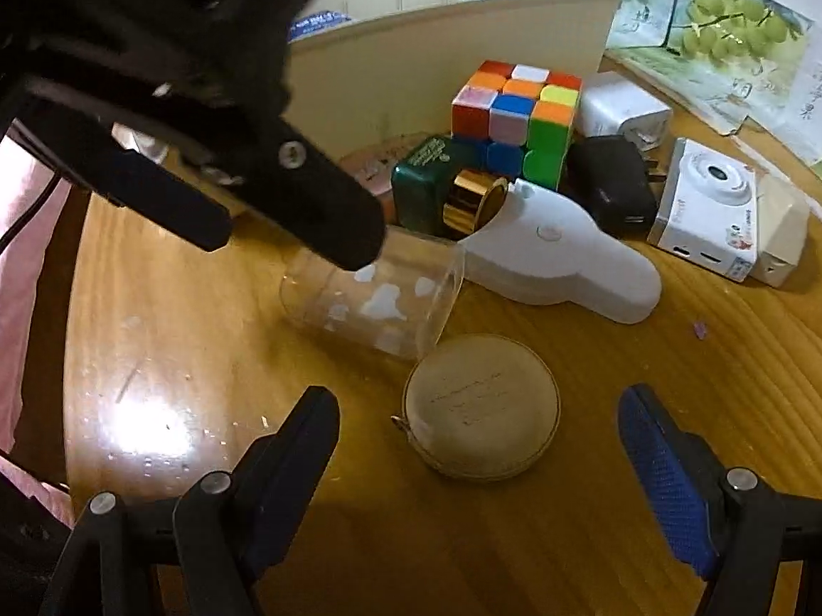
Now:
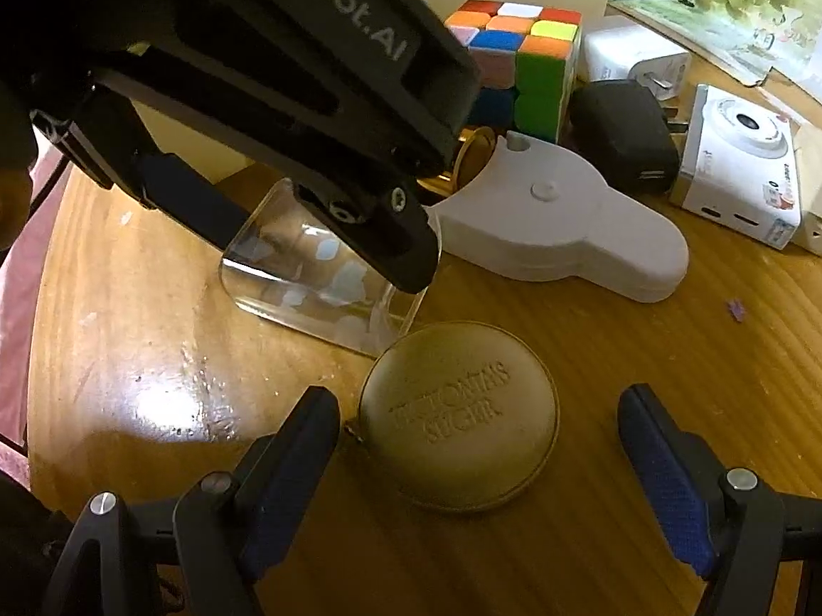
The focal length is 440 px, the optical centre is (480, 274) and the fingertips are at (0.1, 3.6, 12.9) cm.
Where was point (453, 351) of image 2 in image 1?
[477, 357]
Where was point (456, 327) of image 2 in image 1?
[478, 339]
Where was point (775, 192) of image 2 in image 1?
[736, 235]
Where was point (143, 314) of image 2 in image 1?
[189, 320]
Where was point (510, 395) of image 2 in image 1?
[523, 390]
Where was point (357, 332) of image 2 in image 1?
[396, 341]
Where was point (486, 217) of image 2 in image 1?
[500, 253]
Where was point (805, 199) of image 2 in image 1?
[762, 240]
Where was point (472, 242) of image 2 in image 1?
[488, 272]
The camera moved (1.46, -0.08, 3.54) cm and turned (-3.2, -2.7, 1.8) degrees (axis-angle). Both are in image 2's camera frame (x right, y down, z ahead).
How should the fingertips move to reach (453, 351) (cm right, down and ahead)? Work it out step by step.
Same point in image 1: (477, 357)
Lens distortion: small
With the camera's turn undone = (477, 357) rotated by (3.2, 2.7, -1.8) degrees = (500, 332)
Parallax in x = 500 - 453 = 47 px
Pixels from centre = 500 - 480 = 20 px
Depth = (focal length × move right - pixels from centre × move ahead) / parallax = (440 × 1.46 - 20 × 3.54) / 47 = (642.4 - 70.8) / 47 = 571.6 / 47 = 12.2 cm
Right of the camera = (x - centre x) × depth / focal length = (453 - 480) × 12.2 / 440 = -0.7 cm
Down from the camera = (y - centre y) × depth / focal length = (351 - 274) × 12.2 / 440 = 2.1 cm
From the fingertips = (right, down, depth) - fingertips = (-0.7, 2.1, 12.2) - (0.1, 3.6, 12.9) = (-0.8, -1.5, -0.7) cm
Between the fingers? maybe
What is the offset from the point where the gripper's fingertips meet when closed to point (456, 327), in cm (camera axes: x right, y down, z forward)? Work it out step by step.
Same point in image 1: (478, 339)
Lens distortion: small
With the camera's turn undone = (478, 339) rotated by (3.2, 2.7, -1.8) degrees = (500, 314)
Parallax in x = 500 - 456 = 44 px
Pixels from centre = 500 - 480 = 20 px
Depth = (focal length × move right - pixels from centre × move ahead) / parallax = (440 × 1.46 - 20 × 3.54) / 44 = (642.4 - 70.8) / 44 = 571.6 / 44 = 13.0 cm
Right of the camera = (x - centre x) × depth / focal length = (456 - 480) × 13.0 / 440 = -0.7 cm
Down from the camera = (y - centre y) × depth / focal length = (327 - 274) × 13.0 / 440 = 1.6 cm
From the fingertips = (right, down, depth) - fingertips = (-0.7, 1.6, 13.0) - (0.1, 3.6, 12.9) = (-0.8, -2.0, 0.1) cm
Between the fingers? no
